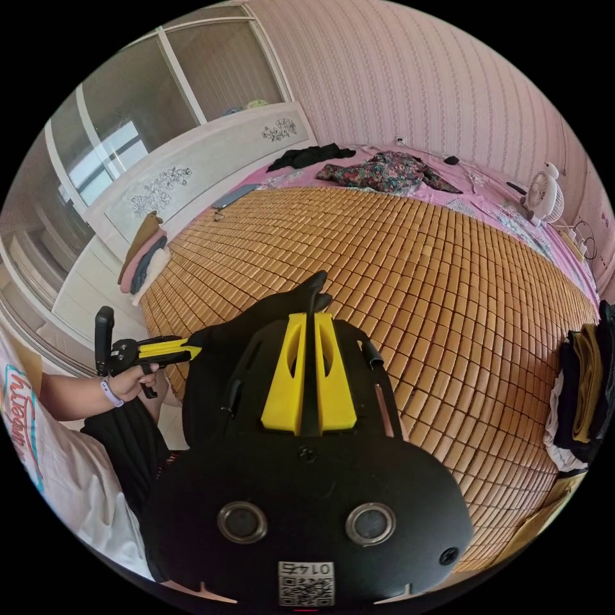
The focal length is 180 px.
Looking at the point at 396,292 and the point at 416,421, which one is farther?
the point at 396,292

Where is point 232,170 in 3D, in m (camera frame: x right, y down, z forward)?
(-0.477, -0.907, 0.862)

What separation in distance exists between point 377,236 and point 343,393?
15.58 inches

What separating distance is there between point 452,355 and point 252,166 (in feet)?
4.614

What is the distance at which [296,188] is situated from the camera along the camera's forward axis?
648 mm

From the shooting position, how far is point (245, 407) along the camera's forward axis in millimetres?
61

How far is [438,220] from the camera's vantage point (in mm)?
358

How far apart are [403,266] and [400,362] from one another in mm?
191

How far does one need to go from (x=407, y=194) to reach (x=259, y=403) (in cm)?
66.4

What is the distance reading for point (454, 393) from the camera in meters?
0.181

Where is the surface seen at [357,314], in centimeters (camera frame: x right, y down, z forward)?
(8.2, 0.1, 28.7)

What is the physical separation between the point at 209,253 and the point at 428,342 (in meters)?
0.635

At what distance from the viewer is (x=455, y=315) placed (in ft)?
0.769

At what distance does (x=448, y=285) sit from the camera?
10.42 inches

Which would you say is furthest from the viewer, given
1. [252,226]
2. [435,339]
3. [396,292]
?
[252,226]

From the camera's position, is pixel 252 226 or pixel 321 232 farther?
pixel 252 226

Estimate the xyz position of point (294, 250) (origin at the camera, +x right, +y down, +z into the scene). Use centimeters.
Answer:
(-3.2, -15.1, 41.3)

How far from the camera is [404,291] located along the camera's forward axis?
0.286m

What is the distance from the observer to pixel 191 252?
58.8 centimetres

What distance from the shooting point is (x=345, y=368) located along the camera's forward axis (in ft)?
0.252

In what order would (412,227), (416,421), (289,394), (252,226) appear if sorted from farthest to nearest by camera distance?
(252,226), (412,227), (416,421), (289,394)

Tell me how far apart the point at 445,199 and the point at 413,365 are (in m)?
0.561

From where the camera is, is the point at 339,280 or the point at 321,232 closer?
the point at 339,280
